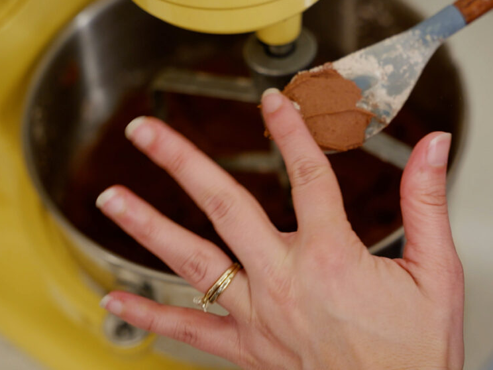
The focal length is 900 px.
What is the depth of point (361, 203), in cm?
35.9
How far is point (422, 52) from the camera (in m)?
0.32
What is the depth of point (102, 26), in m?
0.40
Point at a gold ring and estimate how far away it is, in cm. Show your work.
Location: (218, 287)
Endpoints: (200, 306), (239, 263)
Apparent size = sqrt((239 - 200)**2 + (306 - 263)**2) = 58 px
Actual size ~ 1.9 cm
Distance from the camera = focal length * actual size / apparent size = 900 * 1.9 / 58 = 29.5 cm
